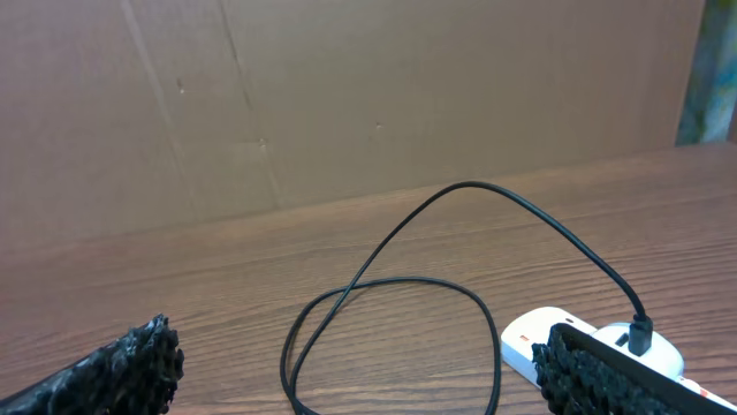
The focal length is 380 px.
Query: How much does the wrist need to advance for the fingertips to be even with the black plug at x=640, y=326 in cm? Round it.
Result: In the pointing direction, the distance still to close between the jaws and the black plug at x=640, y=326 is 10 cm.
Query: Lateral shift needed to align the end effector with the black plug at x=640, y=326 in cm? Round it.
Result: The off-center distance of the black plug at x=640, y=326 from the gripper centerline is 16 cm to the right.
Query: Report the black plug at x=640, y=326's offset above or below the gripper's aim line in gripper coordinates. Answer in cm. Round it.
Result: The TCP, moving up or down in the gripper's frame to center on the black plug at x=640, y=326, needs to go 8 cm down.
